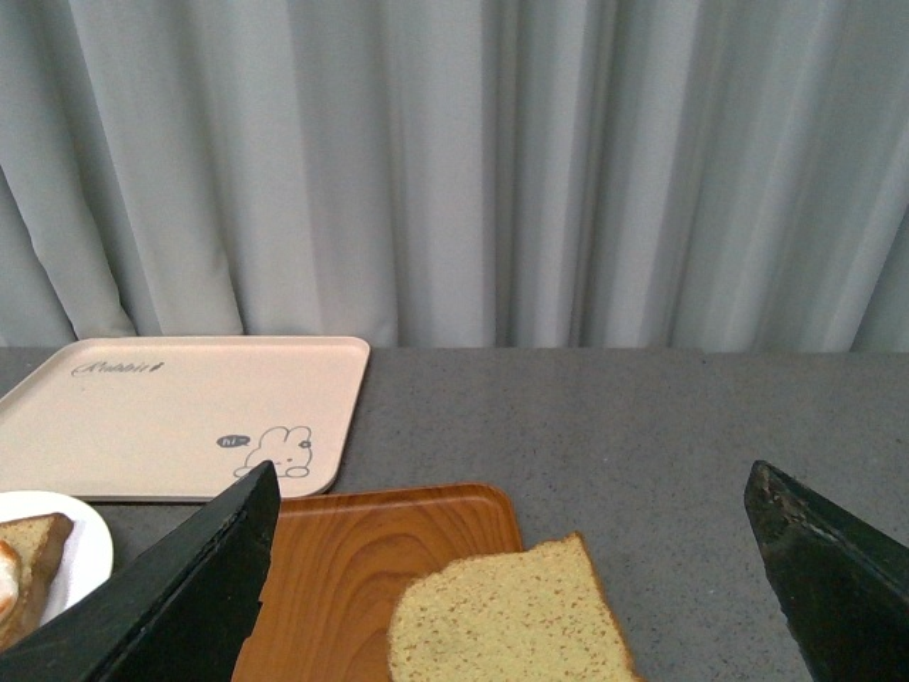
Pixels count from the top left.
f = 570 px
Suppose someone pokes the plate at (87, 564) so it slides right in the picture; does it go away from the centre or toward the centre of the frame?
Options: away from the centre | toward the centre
toward the centre
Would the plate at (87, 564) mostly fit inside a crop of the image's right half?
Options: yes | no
no
